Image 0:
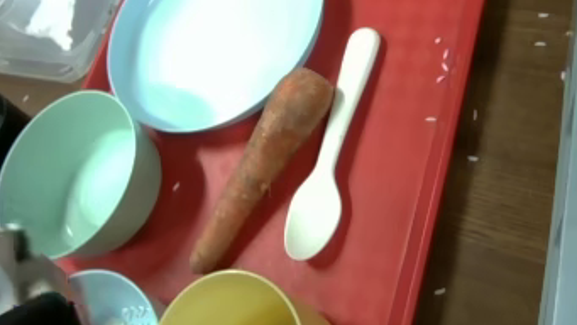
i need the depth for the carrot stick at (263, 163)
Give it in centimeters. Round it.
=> About 33 centimeters
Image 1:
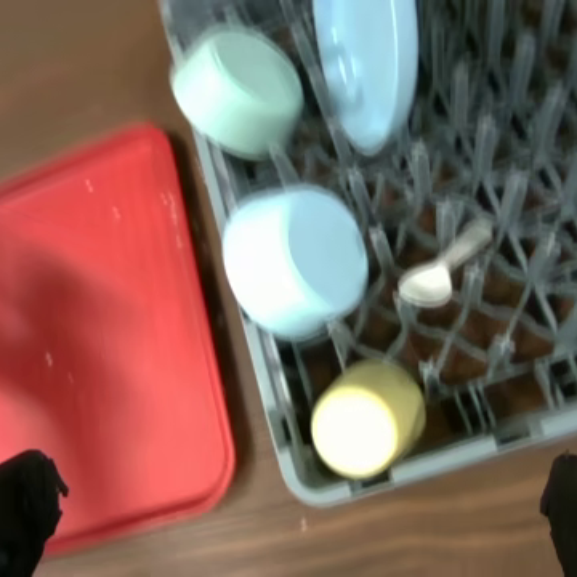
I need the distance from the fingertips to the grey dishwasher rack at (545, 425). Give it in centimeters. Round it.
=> About 29 centimeters
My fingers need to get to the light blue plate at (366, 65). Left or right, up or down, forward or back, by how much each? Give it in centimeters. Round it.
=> Right by 5 centimeters, up by 6 centimeters, forward by 42 centimeters
